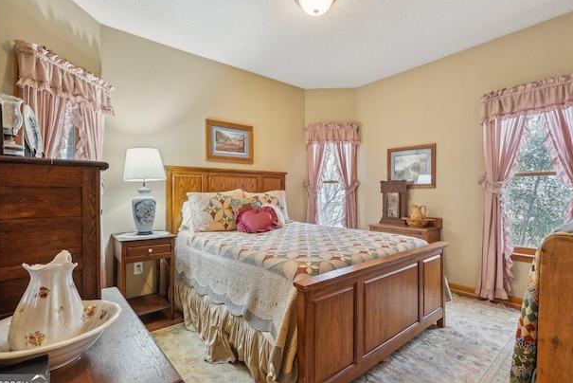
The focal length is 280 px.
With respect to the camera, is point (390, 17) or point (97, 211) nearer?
point (97, 211)

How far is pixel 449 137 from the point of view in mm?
3450

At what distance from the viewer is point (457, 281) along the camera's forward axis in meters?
3.36

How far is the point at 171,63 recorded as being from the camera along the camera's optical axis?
3269mm

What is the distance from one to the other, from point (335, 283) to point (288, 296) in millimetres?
276

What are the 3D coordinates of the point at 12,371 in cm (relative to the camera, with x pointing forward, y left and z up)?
(61, 59, -39)

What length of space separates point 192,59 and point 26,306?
11.0 feet

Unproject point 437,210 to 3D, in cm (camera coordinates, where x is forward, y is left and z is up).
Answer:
(357, -195, -25)

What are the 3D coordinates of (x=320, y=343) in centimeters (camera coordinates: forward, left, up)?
(150, -19, -82)

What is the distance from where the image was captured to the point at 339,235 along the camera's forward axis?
103 inches

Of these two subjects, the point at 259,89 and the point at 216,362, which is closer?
the point at 216,362

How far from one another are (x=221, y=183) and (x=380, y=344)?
2.50 metres

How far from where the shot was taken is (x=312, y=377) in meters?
1.47

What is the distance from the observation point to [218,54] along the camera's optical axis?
3432 mm

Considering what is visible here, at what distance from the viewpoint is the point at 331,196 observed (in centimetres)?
461

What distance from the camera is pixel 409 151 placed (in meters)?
3.84

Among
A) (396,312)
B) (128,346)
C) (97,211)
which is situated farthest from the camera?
(396,312)

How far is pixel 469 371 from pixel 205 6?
3.55m

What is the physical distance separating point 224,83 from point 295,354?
3.30 meters

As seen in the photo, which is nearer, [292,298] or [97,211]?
[97,211]

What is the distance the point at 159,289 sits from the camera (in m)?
3.09

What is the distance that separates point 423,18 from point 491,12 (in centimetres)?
60

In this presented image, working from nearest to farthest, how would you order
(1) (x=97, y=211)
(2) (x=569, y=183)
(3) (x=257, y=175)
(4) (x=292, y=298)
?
(1) (x=97, y=211)
(4) (x=292, y=298)
(2) (x=569, y=183)
(3) (x=257, y=175)
